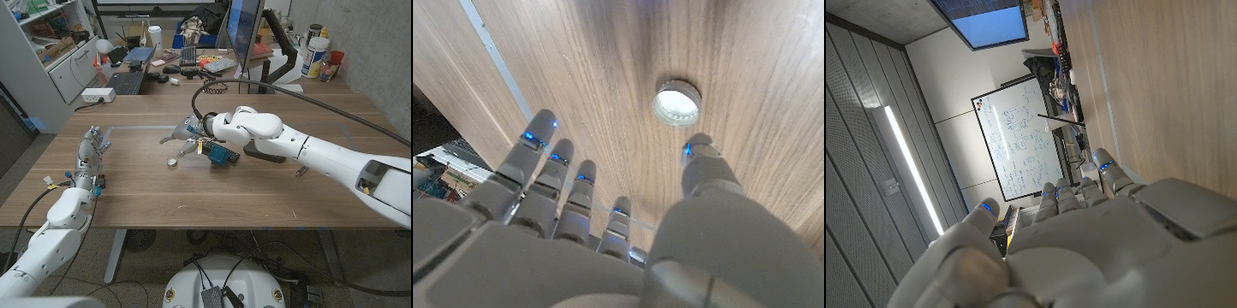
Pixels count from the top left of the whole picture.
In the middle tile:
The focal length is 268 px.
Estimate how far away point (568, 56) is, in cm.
25.2
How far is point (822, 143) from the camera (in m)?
0.20
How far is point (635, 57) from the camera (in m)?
0.22
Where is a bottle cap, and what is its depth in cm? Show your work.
Location: (676, 102)
Edge pixels: (653, 98), (701, 106)
Size in the image = sqrt((701 - 653)^2 + (106 - 98)^2) = 49 px
Real size: about 3.9 cm
Distance from the camera = focal length * real size / size in the image = 268 * 3.9 / 49 = 21.3 cm
